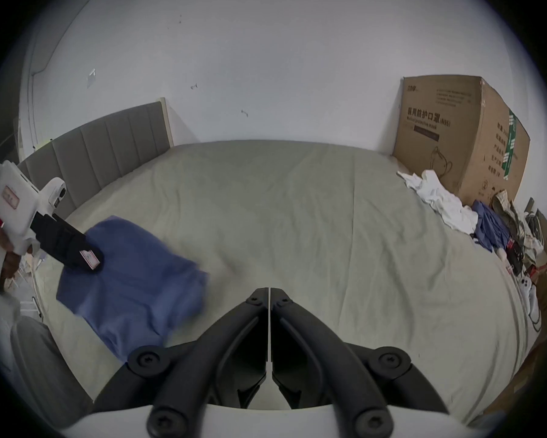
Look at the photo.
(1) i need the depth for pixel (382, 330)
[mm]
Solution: 169
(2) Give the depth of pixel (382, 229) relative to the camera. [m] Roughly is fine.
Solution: 0.33
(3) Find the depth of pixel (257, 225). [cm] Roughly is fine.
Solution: 34
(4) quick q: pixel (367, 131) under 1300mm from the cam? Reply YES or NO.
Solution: YES
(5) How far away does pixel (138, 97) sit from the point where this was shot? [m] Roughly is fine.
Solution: 0.85
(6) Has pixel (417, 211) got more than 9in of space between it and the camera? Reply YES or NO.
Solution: YES
